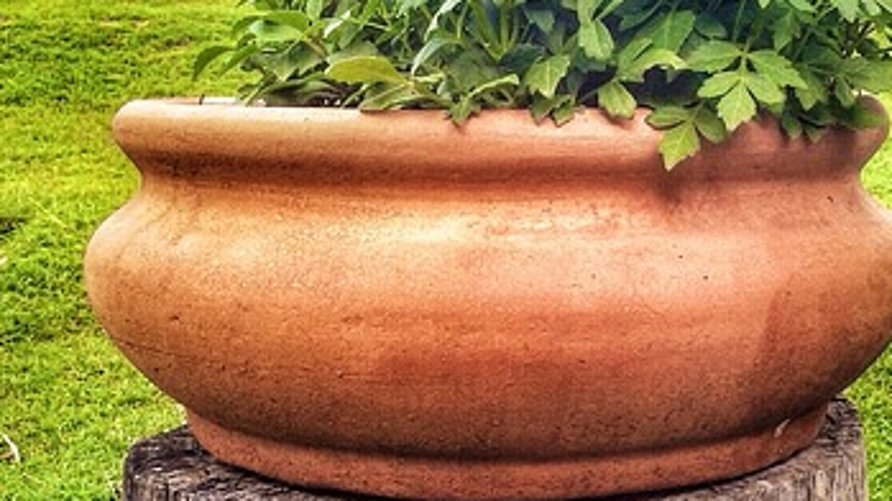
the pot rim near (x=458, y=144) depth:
100.6 cm
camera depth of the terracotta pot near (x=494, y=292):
99.7 cm
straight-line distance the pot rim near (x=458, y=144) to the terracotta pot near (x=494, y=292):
7.0 cm
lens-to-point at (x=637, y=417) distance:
102.4 cm
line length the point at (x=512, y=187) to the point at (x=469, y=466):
13.6 cm
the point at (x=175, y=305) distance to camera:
106.1 cm
